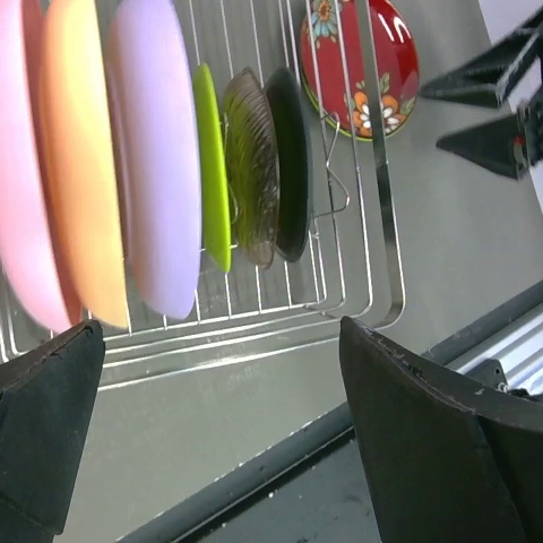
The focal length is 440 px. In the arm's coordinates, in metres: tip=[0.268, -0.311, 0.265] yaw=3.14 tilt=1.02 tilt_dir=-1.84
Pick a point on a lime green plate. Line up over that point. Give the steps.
Lime green plate: at (216, 214)
Where the gripper would land: (109, 319)
Error right in the image ≈ 0.045 m
Error up in the image ≈ 0.066 m
Image right, in the arm's axes = (cos(yaw), sin(yaw)) = (cos(3.14), sin(3.14)) = (-1.000, 0.002)
Image up, in the arm's axes = (-sin(yaw), cos(yaw)) = (-0.002, -1.000)
Move = error right × image right + error up × image up = 0.045 × (-1.000, 0.002) + 0.066 × (-0.002, -1.000) = (-0.045, -0.066) m
New position = tip + move = (0.268, -0.311) + (-0.045, -0.066) = (0.223, -0.377) m
Distance to move = √((-0.045)² + (-0.066)²) = 0.080 m
Lined up before the move (within 0.02 m)? 0.080 ≥ 0.02, so no
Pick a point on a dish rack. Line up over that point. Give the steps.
Dish rack: at (251, 313)
Where the gripper would land: (109, 319)
Error right in the image ≈ 0.133 m
Error up in the image ≈ 0.004 m
Image right, in the arm's axes = (cos(yaw), sin(yaw)) = (cos(3.14), sin(3.14)) = (-1.000, 0.002)
Image up, in the arm's axes = (-sin(yaw), cos(yaw)) = (-0.002, -1.000)
Move = error right × image right + error up × image up = 0.133 × (-1.000, 0.002) + 0.004 × (-0.002, -1.000) = (-0.133, -0.004) m
New position = tip + move = (0.268, -0.311) + (-0.133, -0.004) = (0.135, -0.315) m
Distance to move = √((-0.133)² + (-0.004)²) = 0.133 m
Lined up before the move (within 0.02 m)? 0.133 ≥ 0.02, so no
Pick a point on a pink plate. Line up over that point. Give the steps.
Pink plate: at (5, 42)
Where the gripper would land: (109, 319)
Error right in the image ≈ -0.073 m
Error up in the image ≈ 0.111 m
Image right, in the arm's axes = (cos(yaw), sin(yaw)) = (cos(3.14), sin(3.14)) = (-1.000, 0.002)
Image up, in the arm's axes = (-sin(yaw), cos(yaw)) = (-0.002, -1.000)
Move = error right × image right + error up × image up = -0.073 × (-1.000, 0.002) + 0.111 × (-0.002, -1.000) = (0.073, -0.111) m
New position = tip + move = (0.268, -0.311) + (0.073, -0.111) = (0.341, -0.422) m
Distance to move = √(0.073² + (-0.111)²) = 0.133 m
Lined up before the move (within 0.02 m)? 0.133 ≥ 0.02, so no
